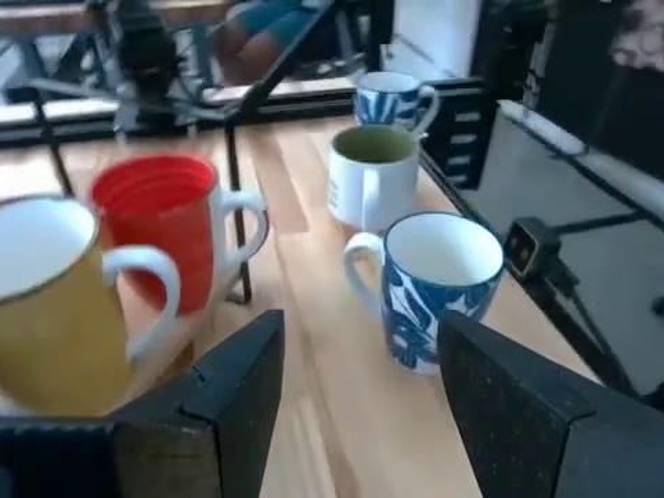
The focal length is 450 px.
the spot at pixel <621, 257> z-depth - 176.2 cm
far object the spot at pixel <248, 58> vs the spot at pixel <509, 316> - The spot at pixel <248, 58>
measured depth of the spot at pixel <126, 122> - 68.1 cm
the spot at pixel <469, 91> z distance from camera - 78.1 cm
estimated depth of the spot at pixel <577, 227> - 191.9 cm
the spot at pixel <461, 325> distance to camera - 9.4 cm
